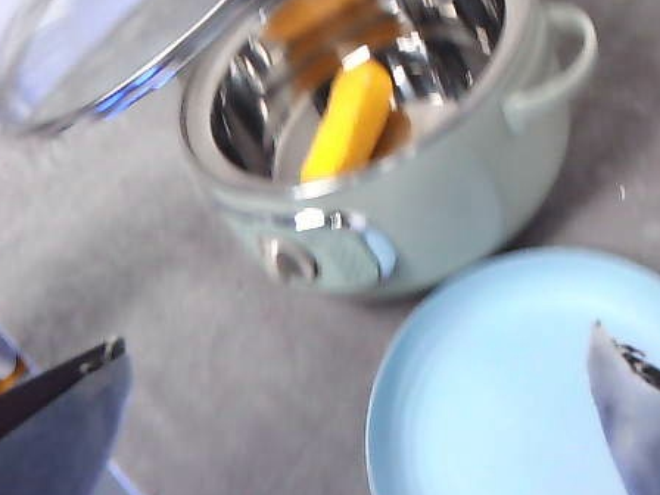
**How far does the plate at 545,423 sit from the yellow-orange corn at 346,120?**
0.229m

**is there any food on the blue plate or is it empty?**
the part of the blue plate in view looks empty.

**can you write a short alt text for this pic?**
a blurry view of a pale green pot holding a yellow corn-like item, with a light blue plate and a clear lid nearby.

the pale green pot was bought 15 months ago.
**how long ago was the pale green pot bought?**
15 months ago

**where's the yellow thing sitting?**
it's inside the pale green pot.

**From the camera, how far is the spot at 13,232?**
0.690m

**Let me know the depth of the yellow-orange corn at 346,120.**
0.449m

